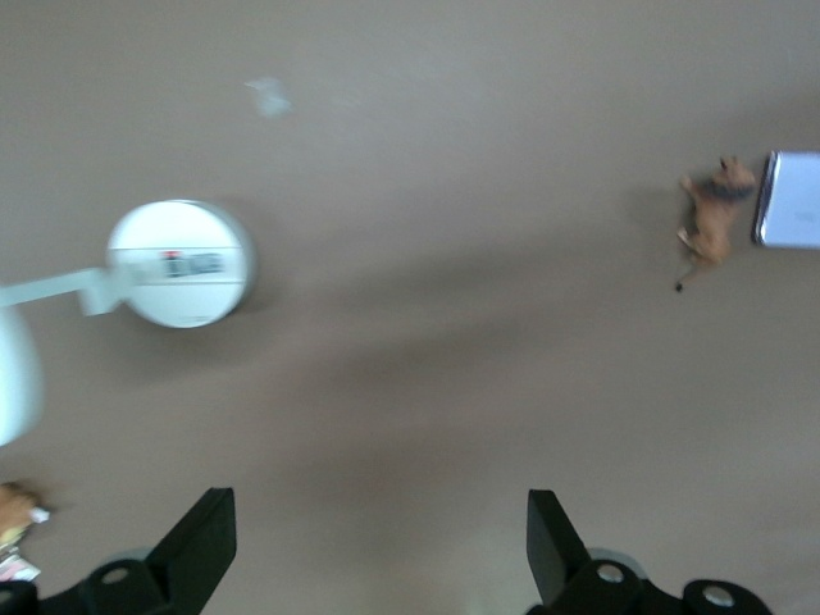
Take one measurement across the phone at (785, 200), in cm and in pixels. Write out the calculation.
Real size ~ 9.0 cm
Opposite edges: (785, 151), (785, 247)
Size in pixels = 247 - 151 = 96 px
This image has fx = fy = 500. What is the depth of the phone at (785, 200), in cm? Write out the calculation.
Distance = focal length * real size / size in pixels = 500 * 9.0 / 96 = 46.9 cm
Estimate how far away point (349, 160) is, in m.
0.461
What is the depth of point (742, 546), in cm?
58.6
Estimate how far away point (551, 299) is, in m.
0.500
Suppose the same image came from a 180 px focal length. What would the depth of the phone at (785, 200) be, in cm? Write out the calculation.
Distance = focal length * real size / size in pixels = 180 * 9.0 / 96 = 16.9 cm
